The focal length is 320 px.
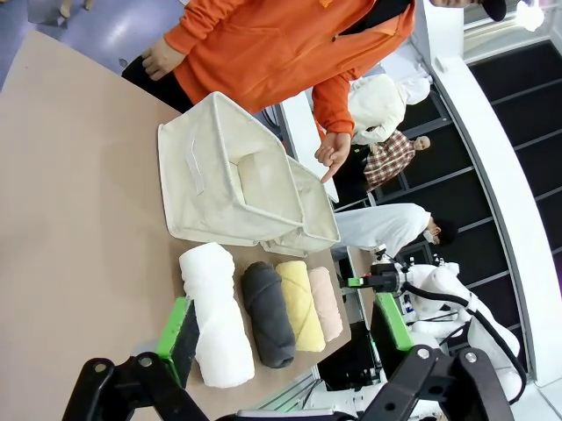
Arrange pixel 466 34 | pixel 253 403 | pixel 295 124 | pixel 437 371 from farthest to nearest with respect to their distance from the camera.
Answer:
pixel 466 34
pixel 295 124
pixel 253 403
pixel 437 371

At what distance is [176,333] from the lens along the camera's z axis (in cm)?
11.5

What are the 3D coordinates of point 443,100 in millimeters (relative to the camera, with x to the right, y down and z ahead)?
(2463, -1746, 4177)

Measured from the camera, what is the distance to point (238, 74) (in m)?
0.744

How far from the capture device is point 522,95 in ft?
11.217

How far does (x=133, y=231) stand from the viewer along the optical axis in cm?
42.6

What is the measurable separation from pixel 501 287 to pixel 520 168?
164.9cm

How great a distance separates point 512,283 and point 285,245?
4294 millimetres

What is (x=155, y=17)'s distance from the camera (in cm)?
201.9

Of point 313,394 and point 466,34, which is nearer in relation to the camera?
point 313,394

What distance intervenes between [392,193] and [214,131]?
15.095 feet

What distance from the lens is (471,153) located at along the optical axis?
3.935 meters

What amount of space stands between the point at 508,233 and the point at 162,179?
4.366 metres

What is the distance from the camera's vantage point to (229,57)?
2.343 feet

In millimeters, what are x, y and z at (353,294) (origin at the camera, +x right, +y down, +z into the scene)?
(520, 562, 2185)

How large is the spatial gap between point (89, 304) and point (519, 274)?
14.839 ft

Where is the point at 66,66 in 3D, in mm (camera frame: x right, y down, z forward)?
(-334, -233, 378)

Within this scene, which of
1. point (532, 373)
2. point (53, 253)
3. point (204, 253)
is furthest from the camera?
point (532, 373)

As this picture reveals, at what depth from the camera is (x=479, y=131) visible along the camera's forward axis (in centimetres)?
373.6

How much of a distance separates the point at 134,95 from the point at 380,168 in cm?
308.4

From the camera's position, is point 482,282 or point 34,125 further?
point 482,282

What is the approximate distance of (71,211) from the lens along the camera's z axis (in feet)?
1.108

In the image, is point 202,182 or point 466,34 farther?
point 466,34
